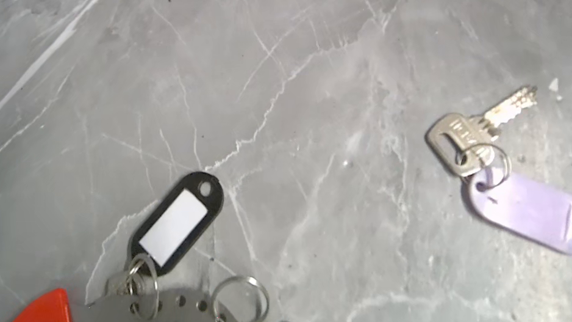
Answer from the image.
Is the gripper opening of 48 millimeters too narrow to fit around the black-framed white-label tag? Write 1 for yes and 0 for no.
0

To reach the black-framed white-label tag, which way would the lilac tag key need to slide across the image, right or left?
left

